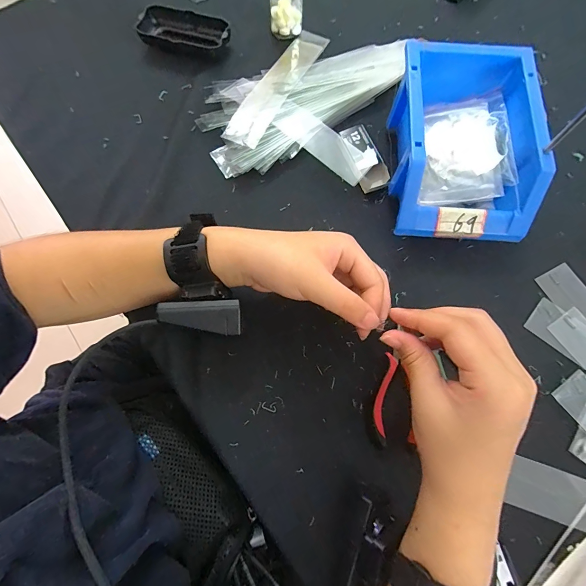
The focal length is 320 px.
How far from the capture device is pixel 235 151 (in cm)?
34.8

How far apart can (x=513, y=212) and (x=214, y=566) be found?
422 mm

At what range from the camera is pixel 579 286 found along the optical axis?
329 millimetres

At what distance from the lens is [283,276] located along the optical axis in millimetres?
236

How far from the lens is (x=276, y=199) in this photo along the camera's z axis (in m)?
0.35

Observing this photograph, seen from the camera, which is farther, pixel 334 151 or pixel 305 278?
pixel 334 151

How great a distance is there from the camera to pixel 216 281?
0.27m

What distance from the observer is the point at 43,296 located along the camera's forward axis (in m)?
0.26

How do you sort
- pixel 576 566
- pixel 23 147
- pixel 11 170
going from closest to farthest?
pixel 576 566
pixel 23 147
pixel 11 170

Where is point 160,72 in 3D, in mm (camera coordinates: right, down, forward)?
(-163, -272, 396)

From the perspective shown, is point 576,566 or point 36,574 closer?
point 36,574

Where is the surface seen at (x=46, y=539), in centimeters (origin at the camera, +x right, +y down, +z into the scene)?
(-14.9, 14.9, 19.4)

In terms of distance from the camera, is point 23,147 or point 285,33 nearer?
point 23,147

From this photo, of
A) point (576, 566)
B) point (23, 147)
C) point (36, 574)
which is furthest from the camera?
point (23, 147)

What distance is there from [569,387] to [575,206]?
0.20 metres

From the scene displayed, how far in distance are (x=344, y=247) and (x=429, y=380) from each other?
0.12 meters

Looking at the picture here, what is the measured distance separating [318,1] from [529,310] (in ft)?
1.53

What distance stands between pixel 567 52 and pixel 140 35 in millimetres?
544

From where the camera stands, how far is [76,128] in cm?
37.8

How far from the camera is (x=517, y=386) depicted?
18.4 cm

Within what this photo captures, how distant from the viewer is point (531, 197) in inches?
11.43

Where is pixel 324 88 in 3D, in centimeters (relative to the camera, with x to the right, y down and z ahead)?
(3.7, -24.2, 37.9)

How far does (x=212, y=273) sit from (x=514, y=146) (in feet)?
1.02
